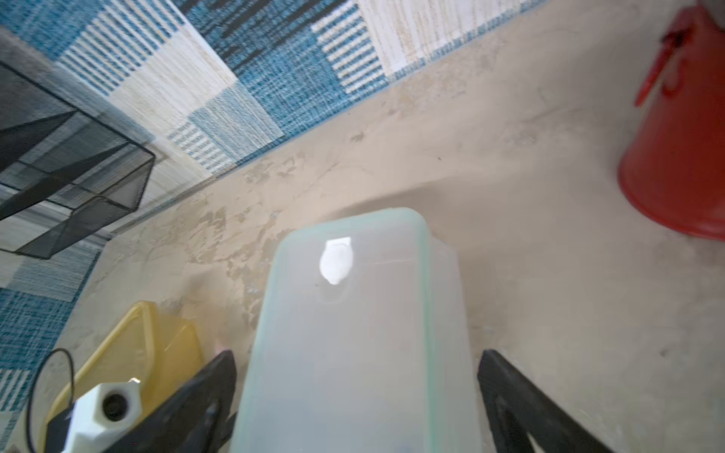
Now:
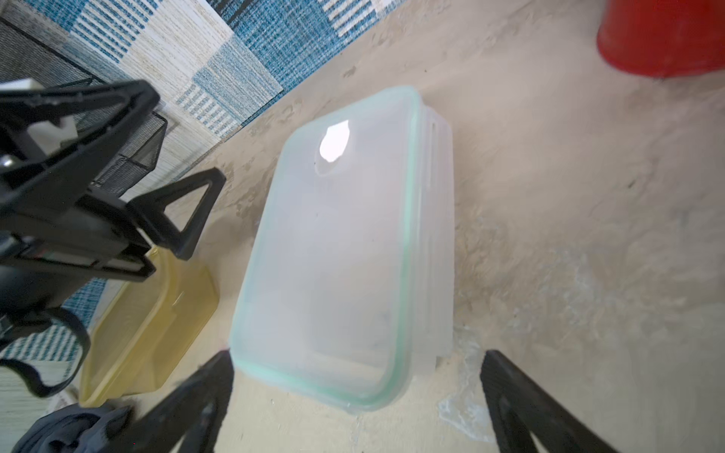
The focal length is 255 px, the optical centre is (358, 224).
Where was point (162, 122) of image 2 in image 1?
[150, 157]
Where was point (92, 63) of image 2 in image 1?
[77, 93]
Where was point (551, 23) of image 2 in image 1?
[570, 141]
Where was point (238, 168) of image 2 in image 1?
[231, 217]
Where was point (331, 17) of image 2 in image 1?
[340, 75]
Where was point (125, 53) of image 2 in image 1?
[116, 87]
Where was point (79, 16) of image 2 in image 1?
[68, 48]
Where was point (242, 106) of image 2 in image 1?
[238, 146]
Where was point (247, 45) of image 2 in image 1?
[250, 92]
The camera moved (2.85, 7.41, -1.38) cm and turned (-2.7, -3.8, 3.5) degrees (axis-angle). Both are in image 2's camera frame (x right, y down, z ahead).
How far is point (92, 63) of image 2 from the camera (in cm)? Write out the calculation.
Same point in image 1: (77, 93)
Lens distortion: small, but non-square pixels can throw off triangulation
Estimated depth ≈ 45.0 cm
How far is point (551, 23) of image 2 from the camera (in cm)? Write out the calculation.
Same point in image 1: (570, 141)
Lens distortion: small, but non-square pixels can throw off triangulation
Estimated depth ≈ 22.3 cm
